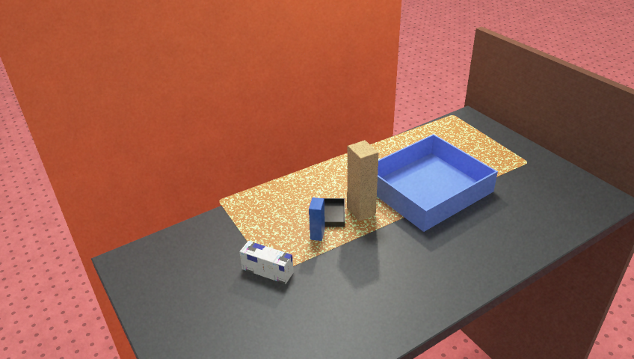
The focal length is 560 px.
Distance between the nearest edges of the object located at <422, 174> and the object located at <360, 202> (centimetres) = 3.6
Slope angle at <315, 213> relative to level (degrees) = 89
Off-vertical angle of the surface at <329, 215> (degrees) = 90
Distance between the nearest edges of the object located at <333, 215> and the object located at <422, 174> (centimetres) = 7.0
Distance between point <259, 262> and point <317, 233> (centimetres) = 14.2
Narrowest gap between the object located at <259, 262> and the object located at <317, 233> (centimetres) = 9.2
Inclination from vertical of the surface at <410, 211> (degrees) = 0
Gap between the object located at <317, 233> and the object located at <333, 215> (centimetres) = 0.6
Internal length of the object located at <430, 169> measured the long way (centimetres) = 20.7
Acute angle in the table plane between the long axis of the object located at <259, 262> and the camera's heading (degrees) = 64
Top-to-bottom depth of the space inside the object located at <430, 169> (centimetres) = 5.2
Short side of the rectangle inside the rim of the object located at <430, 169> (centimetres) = 18.4
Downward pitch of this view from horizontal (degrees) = 37
